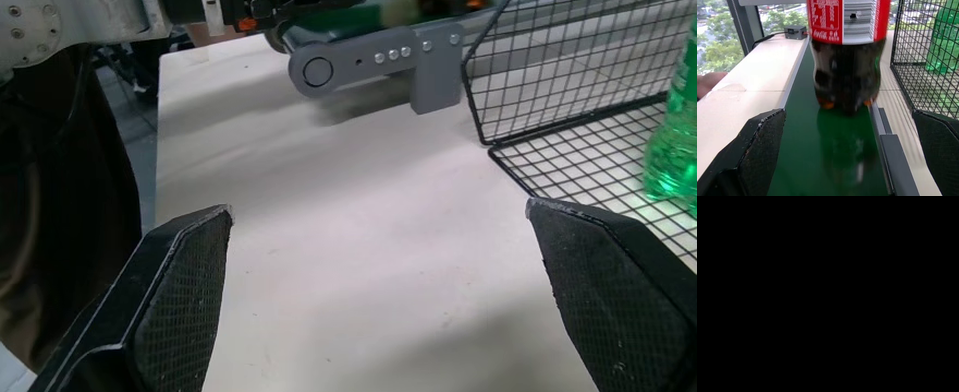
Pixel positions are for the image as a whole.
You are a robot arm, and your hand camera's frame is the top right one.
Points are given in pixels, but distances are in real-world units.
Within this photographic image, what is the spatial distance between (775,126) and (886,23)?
111 mm

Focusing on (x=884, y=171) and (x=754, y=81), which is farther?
(x=754, y=81)

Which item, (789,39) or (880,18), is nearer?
(880,18)

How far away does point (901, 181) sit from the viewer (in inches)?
4.47

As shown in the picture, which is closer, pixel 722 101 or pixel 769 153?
pixel 769 153

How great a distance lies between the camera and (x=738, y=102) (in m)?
0.32

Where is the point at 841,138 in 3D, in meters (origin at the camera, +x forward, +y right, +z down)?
(0.147, 0.011, 0.032)

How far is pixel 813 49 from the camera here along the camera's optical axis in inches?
6.26

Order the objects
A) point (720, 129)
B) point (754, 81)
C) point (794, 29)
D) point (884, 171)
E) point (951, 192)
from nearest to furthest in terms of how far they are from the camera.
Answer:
point (951, 192) → point (884, 171) → point (720, 129) → point (754, 81) → point (794, 29)

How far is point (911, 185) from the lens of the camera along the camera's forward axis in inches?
4.41

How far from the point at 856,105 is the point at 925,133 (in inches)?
3.40

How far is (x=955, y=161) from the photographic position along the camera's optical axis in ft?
0.21

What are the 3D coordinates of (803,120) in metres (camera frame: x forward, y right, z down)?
(0.165, -0.022, 0.020)

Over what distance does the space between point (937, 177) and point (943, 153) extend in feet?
0.04

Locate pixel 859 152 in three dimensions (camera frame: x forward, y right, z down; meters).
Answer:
(0.135, 0.023, 0.040)

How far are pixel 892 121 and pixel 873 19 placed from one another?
17.1 centimetres

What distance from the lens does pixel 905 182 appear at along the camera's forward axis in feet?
0.37

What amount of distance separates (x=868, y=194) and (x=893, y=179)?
1.9 centimetres

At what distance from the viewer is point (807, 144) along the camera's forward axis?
0.469ft

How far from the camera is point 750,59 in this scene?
0.47 metres

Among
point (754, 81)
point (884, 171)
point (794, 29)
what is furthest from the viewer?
point (794, 29)

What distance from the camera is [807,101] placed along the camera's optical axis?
18.9 centimetres

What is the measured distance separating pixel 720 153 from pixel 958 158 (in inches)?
3.17
